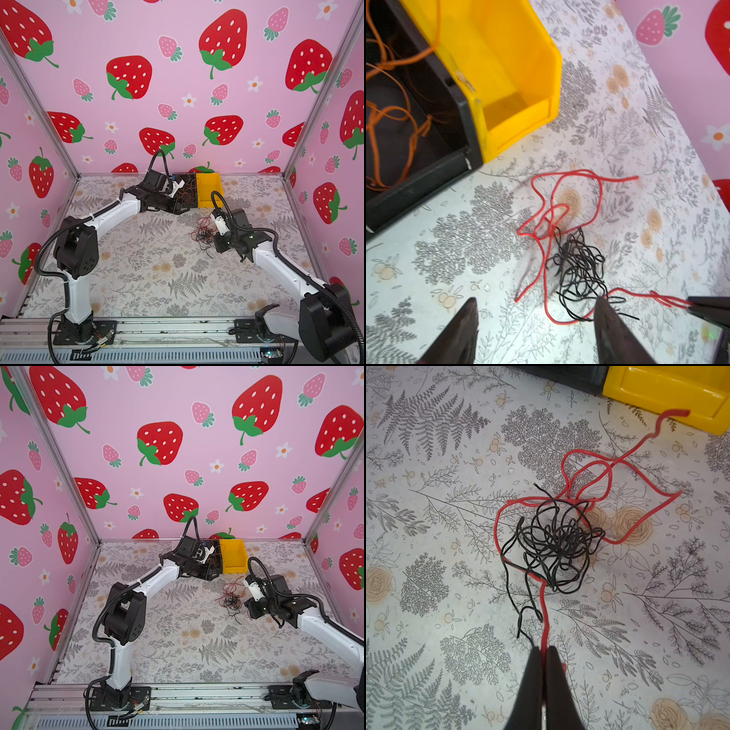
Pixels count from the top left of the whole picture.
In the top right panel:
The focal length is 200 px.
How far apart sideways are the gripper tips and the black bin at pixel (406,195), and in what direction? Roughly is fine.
left: 4 inches
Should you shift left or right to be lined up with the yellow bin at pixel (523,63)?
left
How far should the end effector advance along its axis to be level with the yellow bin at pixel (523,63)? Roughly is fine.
9 inches
